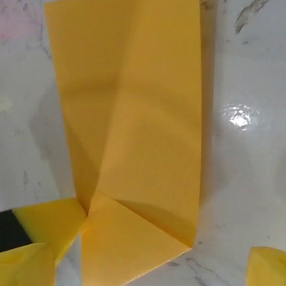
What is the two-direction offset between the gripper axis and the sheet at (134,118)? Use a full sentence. Getting the TCP in line with the sheet at (134,118) takes 0.8 centimetres to the left and 1.9 centimetres up.
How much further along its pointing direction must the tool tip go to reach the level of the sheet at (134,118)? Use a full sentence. The sheet at (134,118) lies ahead of the gripper tips, along the gripper axis, by 6.5 centimetres.
